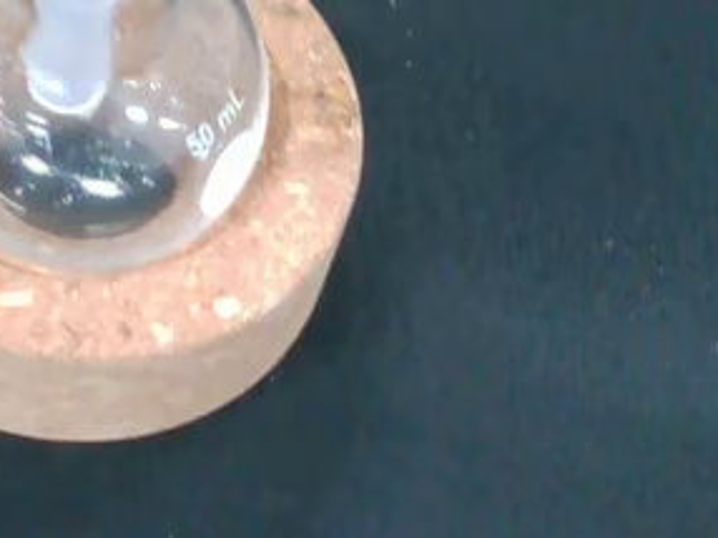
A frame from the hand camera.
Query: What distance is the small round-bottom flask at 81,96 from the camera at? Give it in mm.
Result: About 196 millimetres.
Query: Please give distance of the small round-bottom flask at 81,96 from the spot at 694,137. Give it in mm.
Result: About 122 millimetres.
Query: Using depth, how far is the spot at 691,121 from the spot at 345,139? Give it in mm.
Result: About 82 millimetres.
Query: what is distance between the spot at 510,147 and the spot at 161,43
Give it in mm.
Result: About 86 millimetres.
